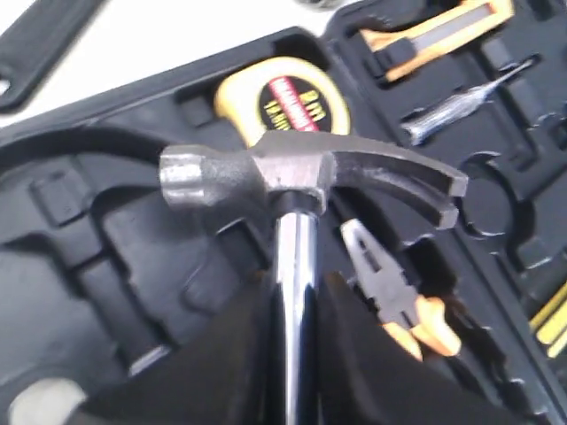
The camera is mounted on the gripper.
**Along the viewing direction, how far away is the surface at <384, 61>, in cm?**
25.0 centimeters.

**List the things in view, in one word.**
Tools

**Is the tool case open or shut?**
The tool case is open.

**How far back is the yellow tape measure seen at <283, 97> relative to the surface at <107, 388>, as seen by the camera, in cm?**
5.2 centimeters.

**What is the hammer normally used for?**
Driving and pulling nails

